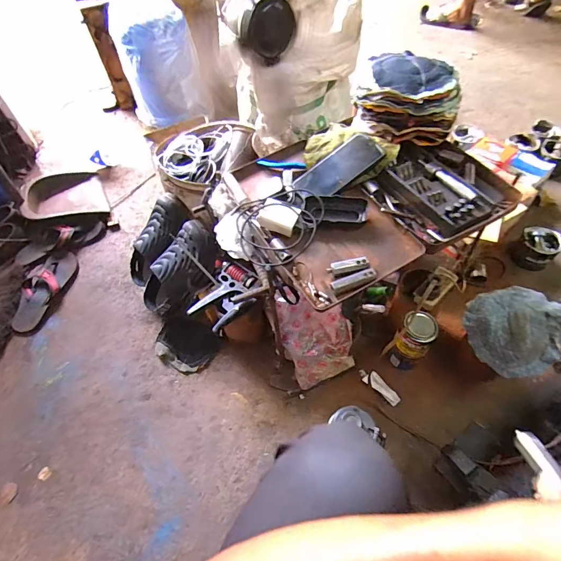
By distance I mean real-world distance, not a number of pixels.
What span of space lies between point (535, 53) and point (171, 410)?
6.604 ft

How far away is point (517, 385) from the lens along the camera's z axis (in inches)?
30.44

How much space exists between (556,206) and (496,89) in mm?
583

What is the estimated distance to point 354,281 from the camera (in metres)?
0.541

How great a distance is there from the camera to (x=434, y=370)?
32.80 inches

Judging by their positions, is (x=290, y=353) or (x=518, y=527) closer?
(x=518, y=527)

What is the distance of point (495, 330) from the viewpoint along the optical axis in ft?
2.170

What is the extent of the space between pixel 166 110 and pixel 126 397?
1.040 m

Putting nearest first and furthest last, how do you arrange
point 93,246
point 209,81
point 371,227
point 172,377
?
point 371,227 < point 172,377 < point 93,246 < point 209,81

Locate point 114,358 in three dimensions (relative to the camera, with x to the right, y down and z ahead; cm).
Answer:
(-41.1, 19.3, 89.9)

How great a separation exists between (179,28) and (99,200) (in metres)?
0.623

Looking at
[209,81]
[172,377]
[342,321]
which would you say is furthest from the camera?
[209,81]

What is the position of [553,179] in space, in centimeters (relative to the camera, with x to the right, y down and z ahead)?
(86.4, -32.0, 114.5)

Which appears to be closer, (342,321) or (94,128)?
(342,321)

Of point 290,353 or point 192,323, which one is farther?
point 192,323

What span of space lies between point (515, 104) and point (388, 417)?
1302 mm

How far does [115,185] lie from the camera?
1248mm

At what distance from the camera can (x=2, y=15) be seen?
1143mm

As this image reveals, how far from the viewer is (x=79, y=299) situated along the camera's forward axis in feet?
3.281

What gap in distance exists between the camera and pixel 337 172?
25.86 inches

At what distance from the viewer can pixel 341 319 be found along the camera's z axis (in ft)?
2.501

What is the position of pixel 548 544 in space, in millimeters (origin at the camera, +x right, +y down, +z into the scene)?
(142, 140, 198)

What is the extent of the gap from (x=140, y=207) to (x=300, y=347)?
2.524ft
